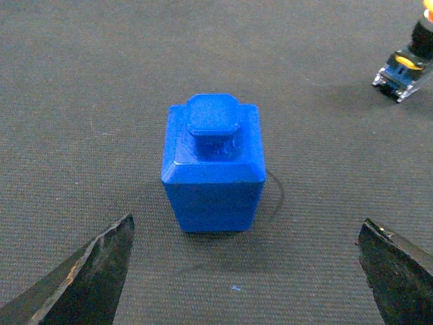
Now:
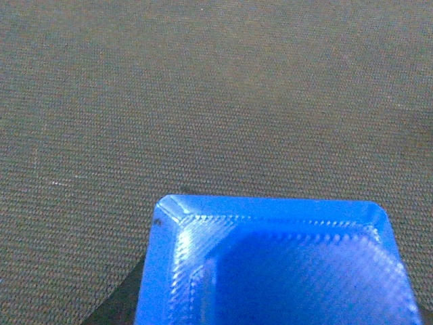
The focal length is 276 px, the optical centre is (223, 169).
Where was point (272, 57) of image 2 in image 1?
[235, 60]
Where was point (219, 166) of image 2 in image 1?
hidden
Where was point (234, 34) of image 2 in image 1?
[210, 47]
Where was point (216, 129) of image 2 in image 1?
hidden
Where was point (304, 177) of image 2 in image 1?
hidden
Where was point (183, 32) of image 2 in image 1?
[177, 47]
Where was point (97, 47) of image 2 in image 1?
[121, 59]
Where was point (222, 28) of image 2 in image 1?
[202, 44]
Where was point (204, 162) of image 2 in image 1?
hidden
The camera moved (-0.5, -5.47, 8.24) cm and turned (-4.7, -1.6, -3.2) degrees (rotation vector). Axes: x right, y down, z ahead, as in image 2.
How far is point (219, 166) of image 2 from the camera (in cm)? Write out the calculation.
Match in image 1: hidden, so can't triangulate
Depth: about 12.7 cm
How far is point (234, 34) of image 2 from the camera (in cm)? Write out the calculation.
Match in image 1: (210, 47)
Lens distortion: small
Without the rotation = (210, 47) rotated by (4.7, 1.6, 3.2) degrees = (225, 19)
Shift in y = 19 - 34 = -15 px
Pixels from centre = 19 - 169 = -150 px
Depth = (focal length * move down - pixels from centre * move ahead) / shift = (276 * (-5.47) - (-150) * 8.24) / (-15) = (-1509.72 - (-1236)) / (-15) = -273.72 / (-15) = 18.2 cm
